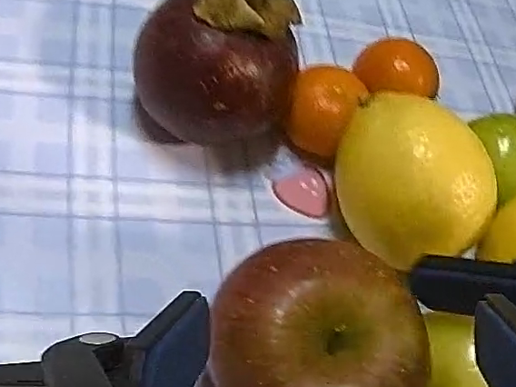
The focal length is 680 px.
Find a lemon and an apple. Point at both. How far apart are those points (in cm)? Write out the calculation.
Lemon: at (414, 173), depth ≈ 21.2 cm
Apple: at (318, 333), depth ≈ 16.1 cm
Offset across the image ≈ 4.6 cm
Depth offset = 21.2 - 16.1 = 5.1 cm
Straight-line distance = sqrt(offset across the image^2 + depth offset^2) = sqrt(4.6^2 + 5.1^2) = 6.9 cm
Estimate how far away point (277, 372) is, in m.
0.154
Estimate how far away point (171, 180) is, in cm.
22.9
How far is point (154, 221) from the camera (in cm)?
21.7
